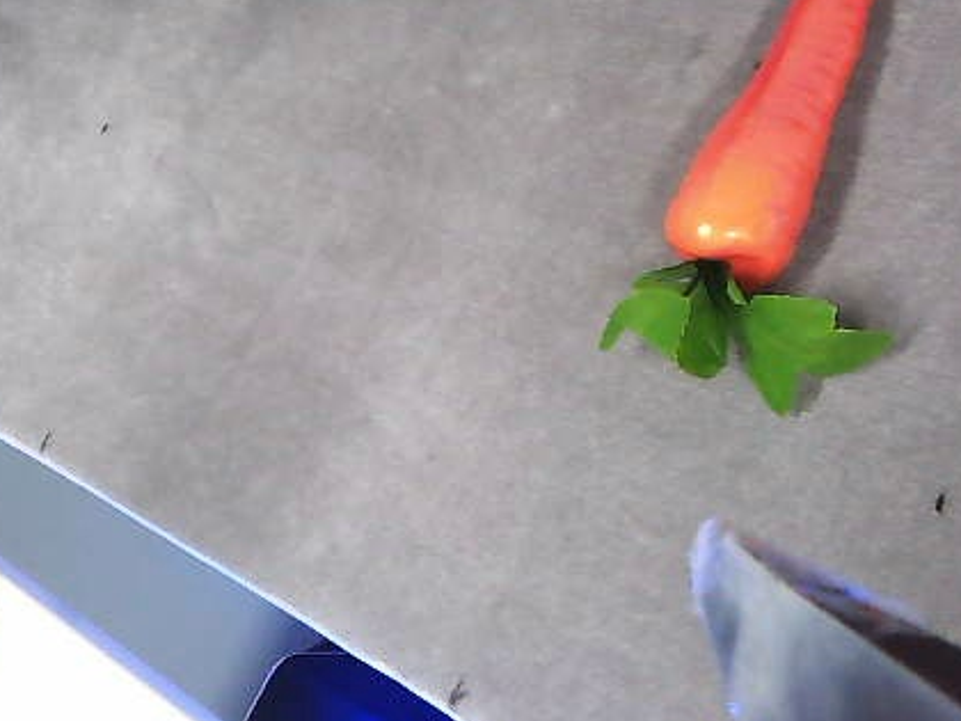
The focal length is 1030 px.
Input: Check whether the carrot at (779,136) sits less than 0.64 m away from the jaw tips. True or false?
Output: true
